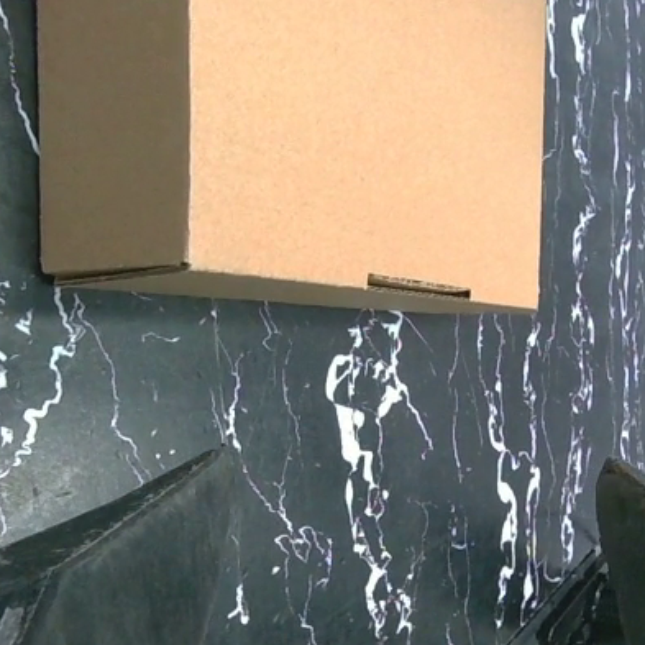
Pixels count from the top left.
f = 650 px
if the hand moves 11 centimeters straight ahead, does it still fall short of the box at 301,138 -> no
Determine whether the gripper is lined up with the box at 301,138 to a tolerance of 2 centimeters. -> no
